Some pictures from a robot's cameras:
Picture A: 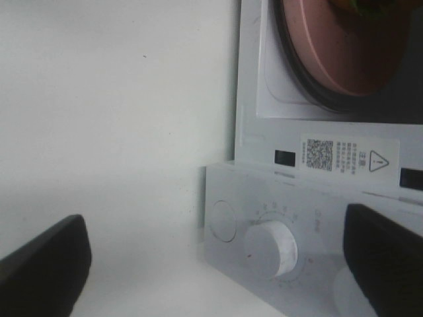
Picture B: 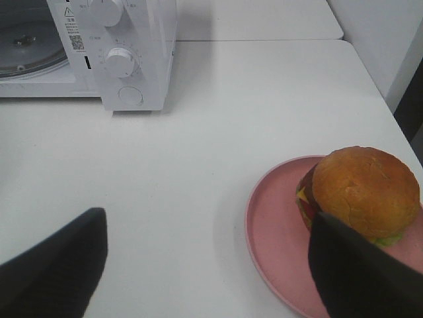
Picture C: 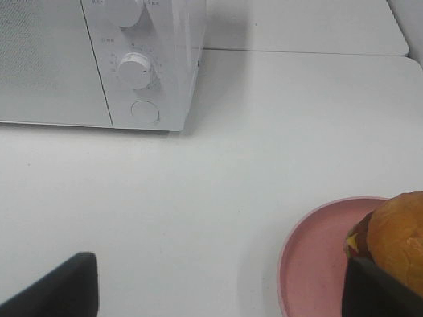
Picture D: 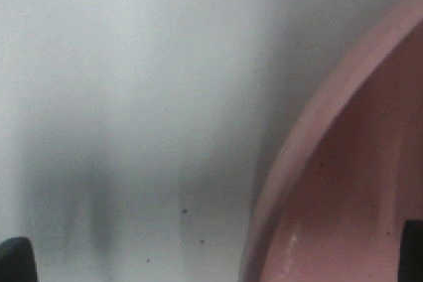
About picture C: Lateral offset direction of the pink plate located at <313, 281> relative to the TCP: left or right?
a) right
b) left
a)
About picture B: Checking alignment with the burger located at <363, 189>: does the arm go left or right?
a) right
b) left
a)
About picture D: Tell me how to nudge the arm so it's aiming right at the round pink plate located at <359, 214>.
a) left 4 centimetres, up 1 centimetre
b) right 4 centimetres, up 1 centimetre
b)
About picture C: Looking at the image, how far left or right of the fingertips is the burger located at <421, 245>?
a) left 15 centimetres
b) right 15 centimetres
b)
